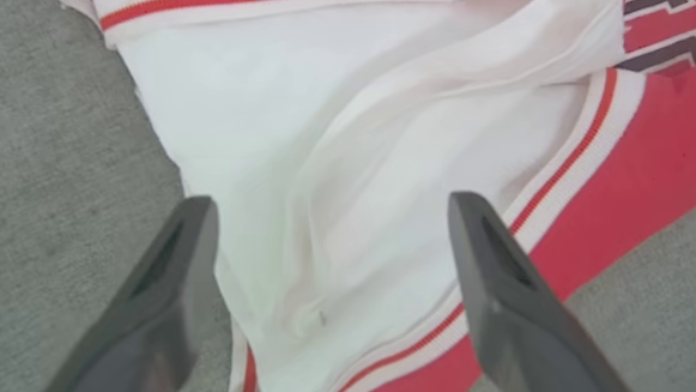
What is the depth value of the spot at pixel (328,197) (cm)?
I'd estimate 19.0 cm.

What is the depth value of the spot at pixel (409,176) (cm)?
Estimated at 19.6 cm.

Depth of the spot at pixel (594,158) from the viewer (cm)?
The camera is 21.3 cm from the spot at pixel (594,158).

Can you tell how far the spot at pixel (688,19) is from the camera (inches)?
8.9 in from the camera.

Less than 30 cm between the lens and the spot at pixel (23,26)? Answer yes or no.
Yes.

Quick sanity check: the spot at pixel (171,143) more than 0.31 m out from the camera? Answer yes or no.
No.

